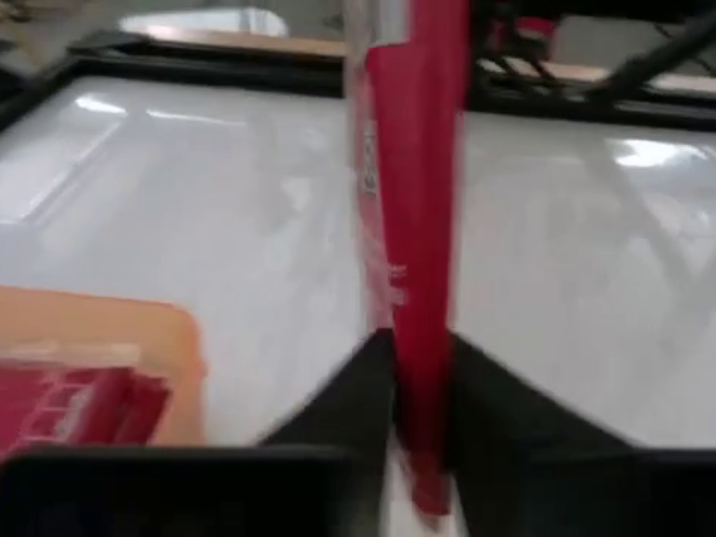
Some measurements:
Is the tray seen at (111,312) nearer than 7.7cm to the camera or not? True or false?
False
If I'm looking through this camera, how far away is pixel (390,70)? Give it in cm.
8.0cm
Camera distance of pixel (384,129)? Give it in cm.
8.2cm
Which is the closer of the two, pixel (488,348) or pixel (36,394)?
Pixel (36,394)
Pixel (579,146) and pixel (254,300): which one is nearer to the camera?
Pixel (254,300)
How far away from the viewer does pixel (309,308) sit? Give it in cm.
26.0cm
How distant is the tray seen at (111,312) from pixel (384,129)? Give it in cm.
12.9cm
